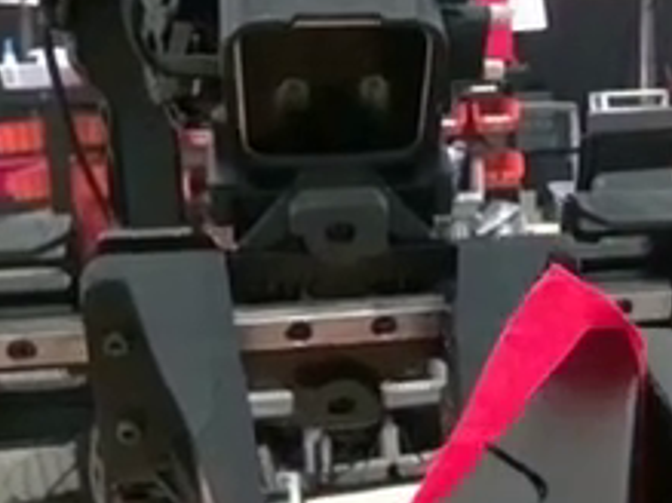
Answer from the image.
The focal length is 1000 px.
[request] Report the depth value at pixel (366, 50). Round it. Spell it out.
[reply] twenty-three centimetres
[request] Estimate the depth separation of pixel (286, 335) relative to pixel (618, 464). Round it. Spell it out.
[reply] seventeen centimetres
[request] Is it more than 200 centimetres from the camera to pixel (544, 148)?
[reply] yes
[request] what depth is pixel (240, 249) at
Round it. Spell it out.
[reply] twenty-four centimetres
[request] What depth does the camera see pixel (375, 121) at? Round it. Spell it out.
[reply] twenty-four centimetres
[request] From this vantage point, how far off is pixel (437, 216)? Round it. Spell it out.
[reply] twenty-five centimetres
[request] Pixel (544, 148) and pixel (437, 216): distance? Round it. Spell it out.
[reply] two hundred thirty-one centimetres
